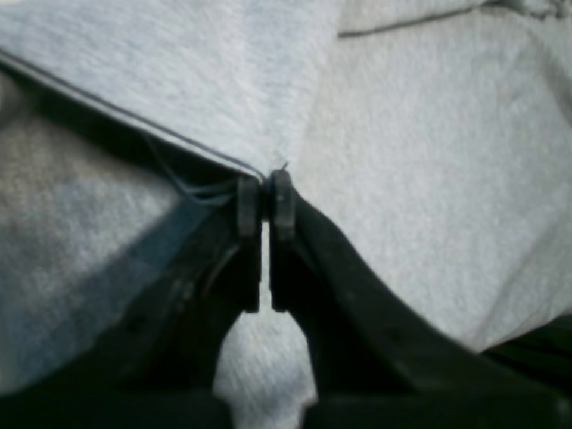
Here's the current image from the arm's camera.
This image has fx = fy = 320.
> How much distance separates the camera from the spot at pixel 338,289? Answer in millimeters.
69
> Taking depth into account, what's the distance between the spot at pixel 62,389 and the spot at pixel 425,27? Answer in millimeters.
282
> Where along the depth axis is the spot at pixel 315,258, counting from the camera? Answer in millimeters.
80
> Range to the spot at pixel 159,305? Answer in millimeters.
66
> Which is further off, the spot at pixel 425,27 or the spot at pixel 3,126?
spot at pixel 425,27
